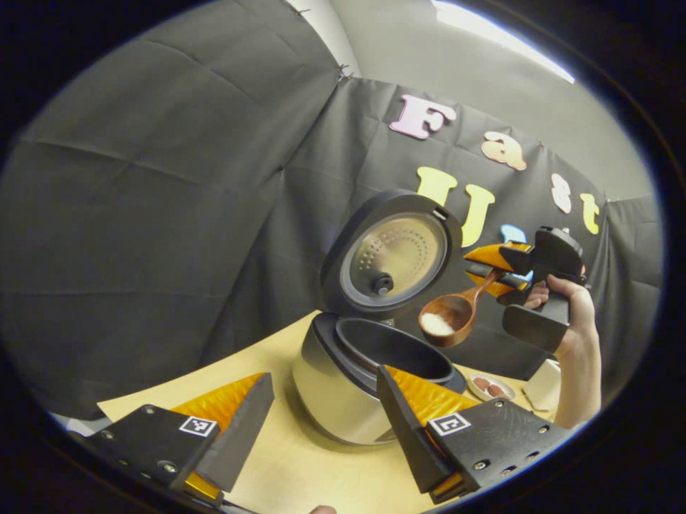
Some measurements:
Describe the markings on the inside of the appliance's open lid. The inside of the lid has a pattern of small round dots.
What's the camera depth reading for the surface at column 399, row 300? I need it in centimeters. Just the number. 45.5
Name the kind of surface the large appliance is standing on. A light wooden table.
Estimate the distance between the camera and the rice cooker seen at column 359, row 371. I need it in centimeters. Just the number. 23.8
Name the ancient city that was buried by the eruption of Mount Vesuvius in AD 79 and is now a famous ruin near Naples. The city was Pompeii.
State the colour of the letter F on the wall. The letter F is pink.
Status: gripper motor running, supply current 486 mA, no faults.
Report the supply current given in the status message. The supply current is 486 mA.
